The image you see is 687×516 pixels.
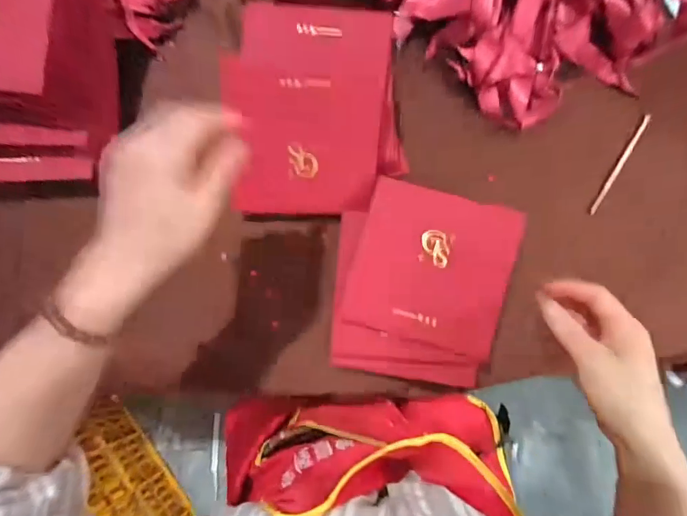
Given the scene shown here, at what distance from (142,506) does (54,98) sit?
2.476 feet

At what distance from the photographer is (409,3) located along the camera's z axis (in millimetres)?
438

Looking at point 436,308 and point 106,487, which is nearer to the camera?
point 436,308

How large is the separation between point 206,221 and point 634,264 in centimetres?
68.0

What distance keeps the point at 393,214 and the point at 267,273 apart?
148mm

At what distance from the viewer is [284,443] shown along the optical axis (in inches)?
16.91

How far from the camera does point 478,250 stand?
1.289 feet

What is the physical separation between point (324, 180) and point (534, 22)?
0.265 meters

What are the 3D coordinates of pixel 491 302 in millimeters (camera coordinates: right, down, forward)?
(140, 42, 386)

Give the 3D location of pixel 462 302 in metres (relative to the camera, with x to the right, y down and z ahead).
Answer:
(0.115, 0.044, 0.396)

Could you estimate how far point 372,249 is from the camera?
40.7 centimetres

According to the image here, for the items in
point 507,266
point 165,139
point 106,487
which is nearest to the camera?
point 165,139

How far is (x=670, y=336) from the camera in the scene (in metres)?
0.621

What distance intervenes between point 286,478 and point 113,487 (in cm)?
53.8

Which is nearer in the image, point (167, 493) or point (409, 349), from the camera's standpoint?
point (409, 349)

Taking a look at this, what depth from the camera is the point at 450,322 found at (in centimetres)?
39.6

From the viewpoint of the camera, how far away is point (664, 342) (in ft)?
2.054

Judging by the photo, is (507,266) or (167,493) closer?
(507,266)

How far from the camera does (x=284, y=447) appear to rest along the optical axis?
0.432 meters

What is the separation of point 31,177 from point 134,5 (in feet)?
0.789

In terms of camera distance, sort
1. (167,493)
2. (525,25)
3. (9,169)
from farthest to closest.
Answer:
(167,493), (9,169), (525,25)

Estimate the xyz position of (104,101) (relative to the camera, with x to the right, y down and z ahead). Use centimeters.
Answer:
(-25.1, -16.4, 43.5)

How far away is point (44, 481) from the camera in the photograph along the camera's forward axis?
0.823 ft
